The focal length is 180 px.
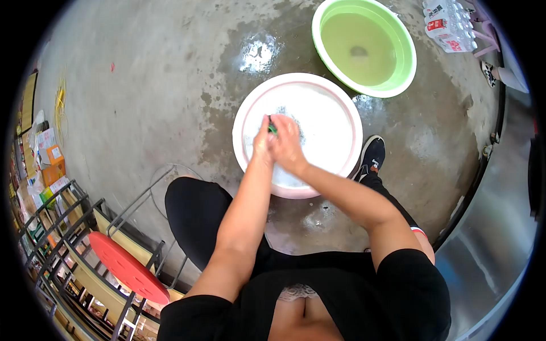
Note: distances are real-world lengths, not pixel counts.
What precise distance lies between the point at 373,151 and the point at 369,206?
316 millimetres

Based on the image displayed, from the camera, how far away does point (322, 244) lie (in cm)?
80.9

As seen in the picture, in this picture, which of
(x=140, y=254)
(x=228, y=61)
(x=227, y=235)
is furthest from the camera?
(x=140, y=254)

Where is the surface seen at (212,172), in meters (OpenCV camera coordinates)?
(-0.245, -0.016, 0.642)

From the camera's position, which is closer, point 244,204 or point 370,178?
point 244,204

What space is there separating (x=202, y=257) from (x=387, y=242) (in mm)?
438

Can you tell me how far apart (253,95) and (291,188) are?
27.7 centimetres

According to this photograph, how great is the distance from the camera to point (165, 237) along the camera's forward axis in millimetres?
830

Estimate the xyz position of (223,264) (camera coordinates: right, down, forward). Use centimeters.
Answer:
(-9.4, 15.8, 27.6)

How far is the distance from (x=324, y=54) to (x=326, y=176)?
0.31 metres

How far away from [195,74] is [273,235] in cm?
72.9

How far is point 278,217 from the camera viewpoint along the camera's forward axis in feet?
2.37

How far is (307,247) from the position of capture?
81.7cm

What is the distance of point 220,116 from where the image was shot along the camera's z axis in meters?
0.55

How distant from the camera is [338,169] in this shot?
48.6cm

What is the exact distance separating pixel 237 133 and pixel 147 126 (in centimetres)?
45.7

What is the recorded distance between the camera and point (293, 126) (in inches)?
15.42

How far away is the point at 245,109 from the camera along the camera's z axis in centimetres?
41.8

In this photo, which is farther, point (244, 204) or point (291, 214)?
point (291, 214)

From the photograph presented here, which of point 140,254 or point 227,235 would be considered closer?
point 227,235

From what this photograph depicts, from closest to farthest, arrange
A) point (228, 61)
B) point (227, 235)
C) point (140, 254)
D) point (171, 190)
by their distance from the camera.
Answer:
point (227, 235)
point (171, 190)
point (228, 61)
point (140, 254)

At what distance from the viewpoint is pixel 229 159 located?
61.8cm

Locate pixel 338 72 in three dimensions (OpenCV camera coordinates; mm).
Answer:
(159, -267, 370)
